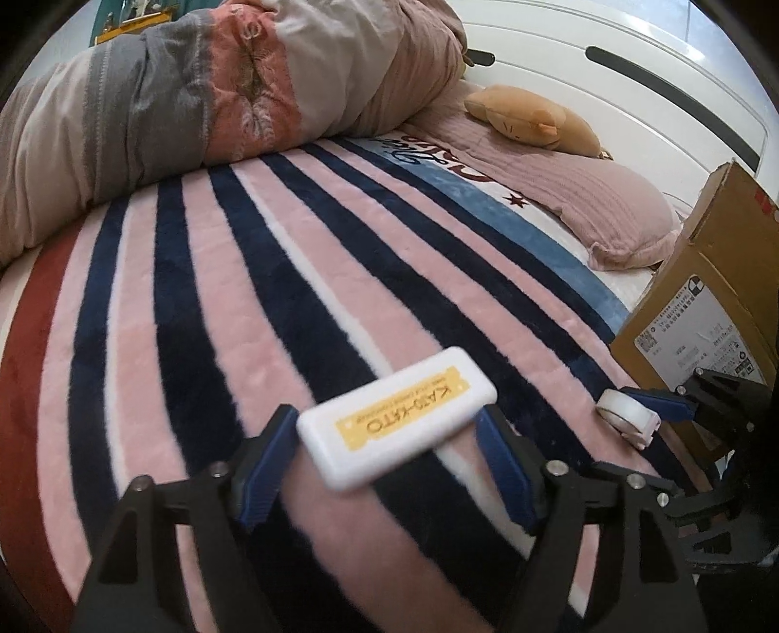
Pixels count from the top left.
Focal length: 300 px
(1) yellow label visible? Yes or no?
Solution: yes
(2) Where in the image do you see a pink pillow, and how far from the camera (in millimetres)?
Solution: (584, 194), 289mm
